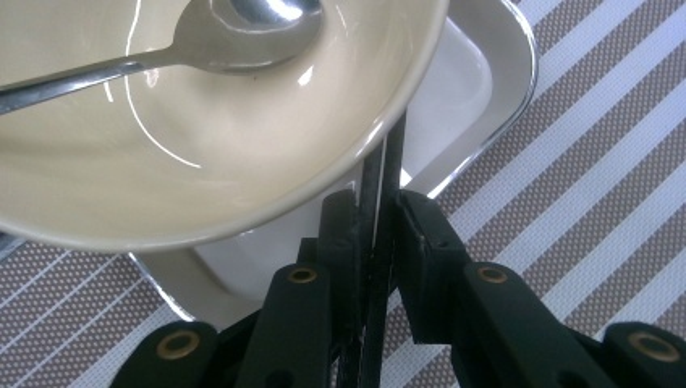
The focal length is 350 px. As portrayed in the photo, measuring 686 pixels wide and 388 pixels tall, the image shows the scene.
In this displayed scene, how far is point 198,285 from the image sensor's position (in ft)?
0.395

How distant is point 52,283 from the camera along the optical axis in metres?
0.127

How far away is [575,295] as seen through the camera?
0.132 metres

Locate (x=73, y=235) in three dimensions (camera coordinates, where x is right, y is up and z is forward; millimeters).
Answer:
(-48, -7, 62)

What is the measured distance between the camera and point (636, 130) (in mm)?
140

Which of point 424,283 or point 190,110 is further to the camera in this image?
point 190,110

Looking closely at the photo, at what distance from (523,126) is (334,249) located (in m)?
0.106

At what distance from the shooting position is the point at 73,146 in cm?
9.9

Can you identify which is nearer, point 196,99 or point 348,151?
point 348,151

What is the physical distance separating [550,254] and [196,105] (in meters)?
0.141

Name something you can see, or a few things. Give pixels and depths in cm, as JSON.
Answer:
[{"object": "striped placemat", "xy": [597, 186], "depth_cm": 13.7}, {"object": "spoon", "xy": [245, 39], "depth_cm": 11.1}, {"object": "small square dish", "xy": [476, 97], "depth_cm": 13.7}]

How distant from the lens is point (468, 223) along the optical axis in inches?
5.26

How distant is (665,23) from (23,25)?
0.750ft

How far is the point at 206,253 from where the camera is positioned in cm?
12.9

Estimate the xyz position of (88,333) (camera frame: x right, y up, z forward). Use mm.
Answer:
(-91, -50, 125)

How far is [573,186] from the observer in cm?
13.7

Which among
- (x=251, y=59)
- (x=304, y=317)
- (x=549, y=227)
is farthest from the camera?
(x=549, y=227)

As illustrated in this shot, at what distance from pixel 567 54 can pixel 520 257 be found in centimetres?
8.6
